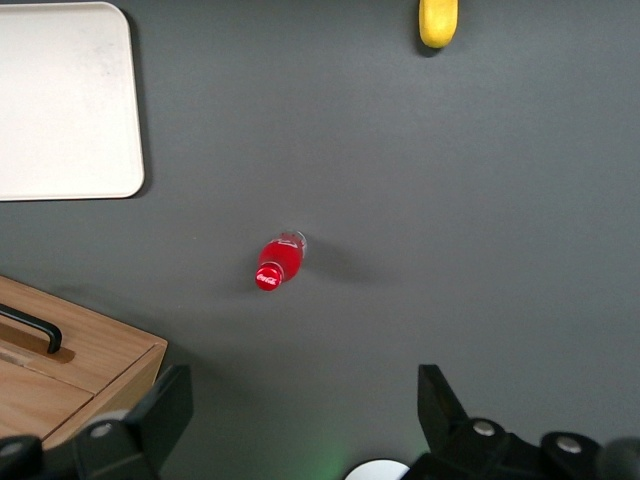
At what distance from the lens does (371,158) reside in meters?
0.571

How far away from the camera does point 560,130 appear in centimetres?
56.1

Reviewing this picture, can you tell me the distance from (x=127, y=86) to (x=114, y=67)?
3.2 cm

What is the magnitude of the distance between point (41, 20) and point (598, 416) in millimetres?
1055

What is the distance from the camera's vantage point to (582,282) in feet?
1.960

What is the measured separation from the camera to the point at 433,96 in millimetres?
556

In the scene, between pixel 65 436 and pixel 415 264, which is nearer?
pixel 65 436

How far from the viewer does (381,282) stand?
0.601m

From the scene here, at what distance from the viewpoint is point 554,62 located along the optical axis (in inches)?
21.49

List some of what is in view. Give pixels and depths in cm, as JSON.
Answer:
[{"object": "cabinet", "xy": [91, 350], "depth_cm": 53.9}]

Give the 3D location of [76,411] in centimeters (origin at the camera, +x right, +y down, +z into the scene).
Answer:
(-27.9, 19.3, 42.9)

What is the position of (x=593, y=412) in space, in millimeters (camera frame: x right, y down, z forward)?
(445, 285, 631)

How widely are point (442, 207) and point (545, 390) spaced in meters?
0.352

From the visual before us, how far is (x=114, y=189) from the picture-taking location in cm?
58.4

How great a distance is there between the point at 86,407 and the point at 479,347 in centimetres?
55.2

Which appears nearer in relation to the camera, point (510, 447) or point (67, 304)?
point (510, 447)

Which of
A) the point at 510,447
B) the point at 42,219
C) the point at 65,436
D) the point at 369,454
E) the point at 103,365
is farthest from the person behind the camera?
the point at 369,454

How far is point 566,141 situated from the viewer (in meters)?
0.564
